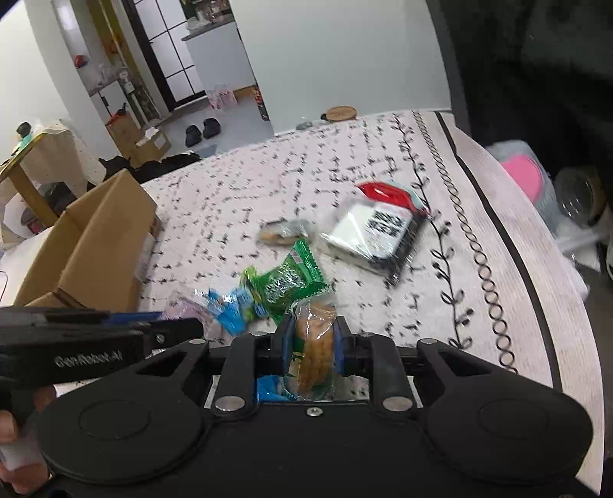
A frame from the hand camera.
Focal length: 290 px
**Question:** Estimate how far from the lens pixel (450, 151) is. Report lengths in mm.
**Answer:** 292 millimetres

**Question:** I wonder if pixel (296, 265) is further away from the camera than pixel (199, 49). Return a boolean.
**Answer:** false

**Question:** ok so pixel (384, 138) and pixel (323, 55), which one is further away from the camera in this shot
**Answer:** pixel (323, 55)

**Question:** What's the straight distance from pixel (323, 55) over to pixel (228, 328)? Report lengths in mm.
**Answer:** 1267 millimetres

**Question:** Can you tell how far pixel (247, 110) is from the camera? Report lengths in mm.
**Answer:** 1940 millimetres

**Question:** Estimate the camera's range to pixel (228, 328). Report lengths in mm.
**Answer:** 209 millimetres

**Question:** In the actual world, pixel (199, 49) is how far from pixel (450, 151)? Report lengths in mm.
**Answer:** 2550 millimetres

